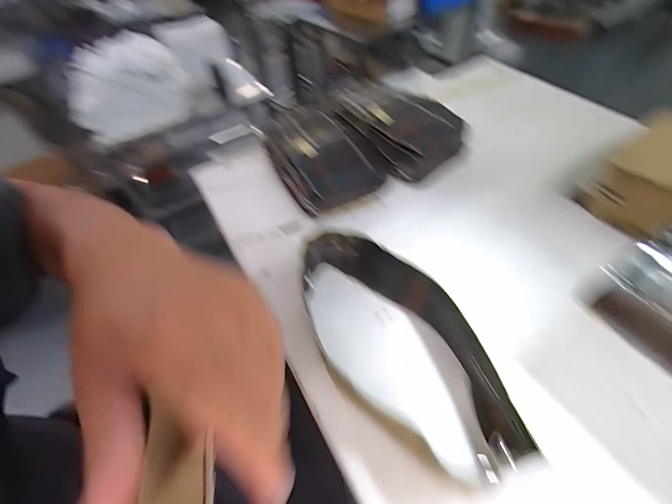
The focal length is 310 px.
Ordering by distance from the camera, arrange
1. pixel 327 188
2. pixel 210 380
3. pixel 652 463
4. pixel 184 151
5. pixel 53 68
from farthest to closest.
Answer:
pixel 184 151, pixel 53 68, pixel 327 188, pixel 652 463, pixel 210 380

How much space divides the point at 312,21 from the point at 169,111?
1.493 metres

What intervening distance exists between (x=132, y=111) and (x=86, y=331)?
1.406 meters

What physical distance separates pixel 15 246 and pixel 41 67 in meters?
1.489

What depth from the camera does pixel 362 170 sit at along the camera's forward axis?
0.445 metres

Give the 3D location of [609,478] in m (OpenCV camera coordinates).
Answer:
(0.212, 0.175, 0.242)

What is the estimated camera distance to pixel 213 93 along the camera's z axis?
1.540m

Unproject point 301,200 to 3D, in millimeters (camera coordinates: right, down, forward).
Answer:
(-46, -71, 425)

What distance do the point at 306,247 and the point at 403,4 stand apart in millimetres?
1760

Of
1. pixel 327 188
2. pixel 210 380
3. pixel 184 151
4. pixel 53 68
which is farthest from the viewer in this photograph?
pixel 184 151

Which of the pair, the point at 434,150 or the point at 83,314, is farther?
the point at 434,150

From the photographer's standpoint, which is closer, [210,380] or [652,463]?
[210,380]

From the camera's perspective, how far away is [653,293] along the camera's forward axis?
0.164 m

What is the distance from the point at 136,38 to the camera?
4.229 feet

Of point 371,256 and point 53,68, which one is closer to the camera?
point 371,256

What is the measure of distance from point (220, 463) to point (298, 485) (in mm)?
371

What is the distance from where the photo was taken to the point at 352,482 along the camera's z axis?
250 millimetres

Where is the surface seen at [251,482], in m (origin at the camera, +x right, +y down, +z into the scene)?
(-0.036, 0.098, 0.132)

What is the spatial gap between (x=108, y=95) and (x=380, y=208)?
1341 millimetres

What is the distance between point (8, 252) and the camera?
0.251 meters

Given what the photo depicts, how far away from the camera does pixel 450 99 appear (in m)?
0.639

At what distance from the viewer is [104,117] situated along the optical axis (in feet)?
4.075

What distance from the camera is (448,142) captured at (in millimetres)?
471
